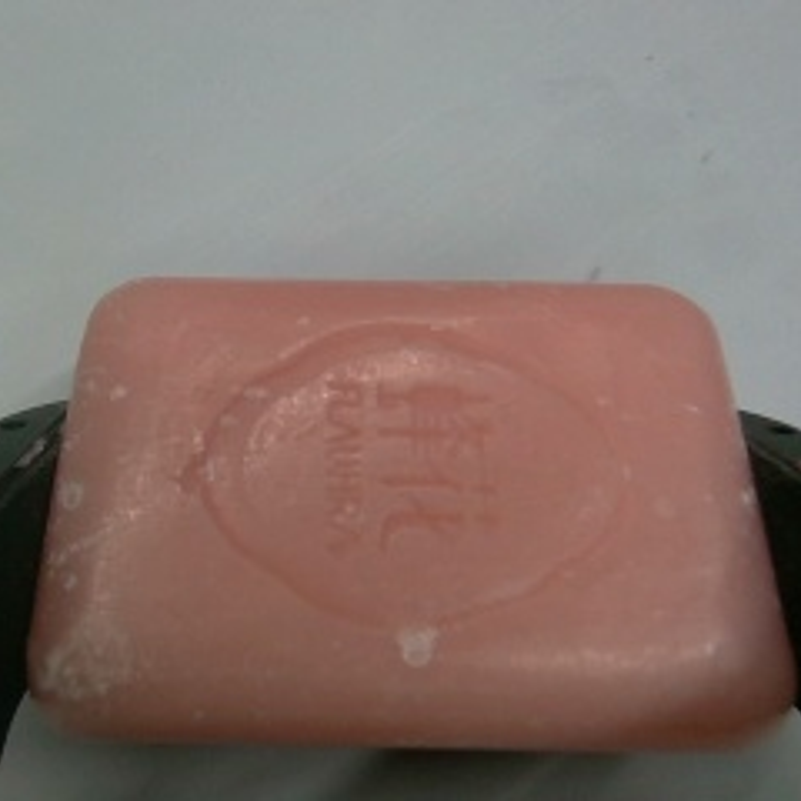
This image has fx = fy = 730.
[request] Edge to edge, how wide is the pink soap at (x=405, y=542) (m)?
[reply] Approximately 0.043 m.
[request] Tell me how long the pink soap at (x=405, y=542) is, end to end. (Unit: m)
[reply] Approximately 0.066 m.
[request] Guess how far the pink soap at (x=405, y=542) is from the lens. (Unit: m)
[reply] Approximately 0.064 m.
